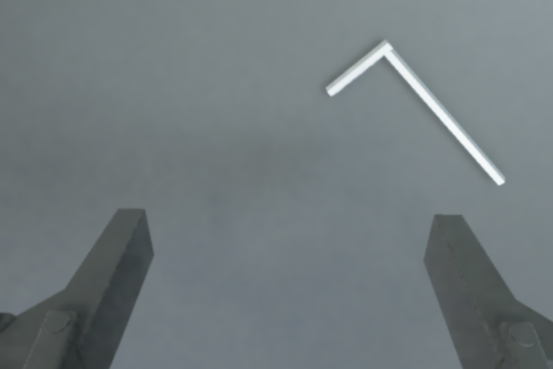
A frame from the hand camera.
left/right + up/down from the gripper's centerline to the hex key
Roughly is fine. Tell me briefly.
Correction is 5 cm to the right and 2 cm up.
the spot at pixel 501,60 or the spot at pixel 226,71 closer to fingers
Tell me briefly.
Closest is the spot at pixel 226,71.
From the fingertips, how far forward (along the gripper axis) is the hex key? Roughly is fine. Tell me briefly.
5 cm from the fingertips.
